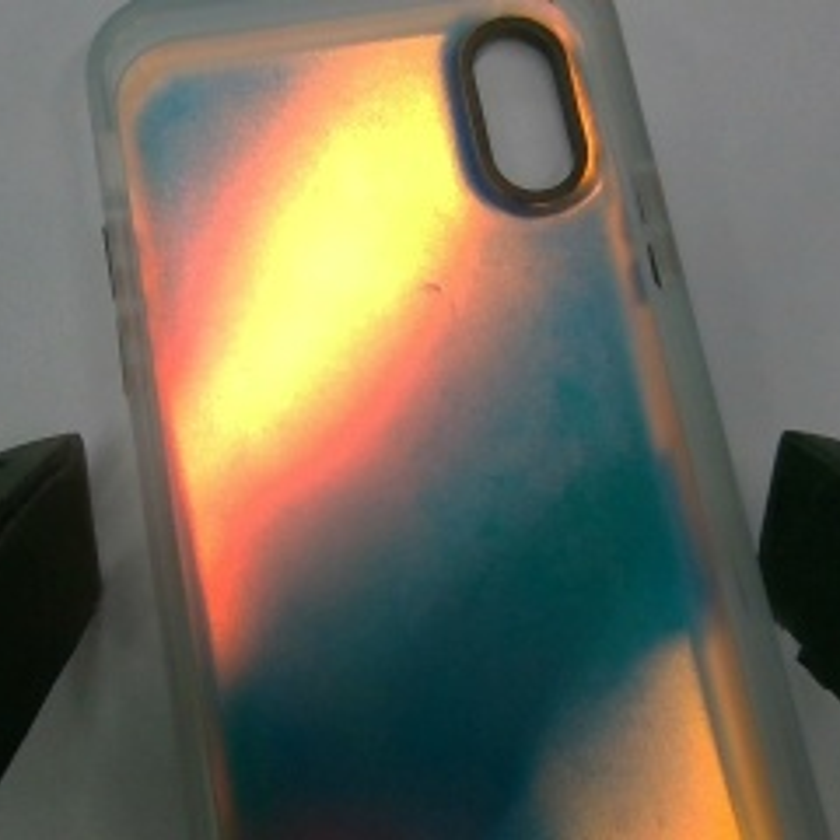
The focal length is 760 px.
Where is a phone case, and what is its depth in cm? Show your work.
Position in the image: (467, 607)
Opposite edges: (142, 471), (706, 385)
Span in the image = sqrt((706 - 142)^2 + (471 - 385)^2) = 571 px
Actual span: about 8.0 cm
Depth = focal length * actual span / span in the image = 760 * 8.0 / 571 = 10.6 cm
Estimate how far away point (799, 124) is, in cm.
11.7
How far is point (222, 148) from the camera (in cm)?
11.0
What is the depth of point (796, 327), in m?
0.111
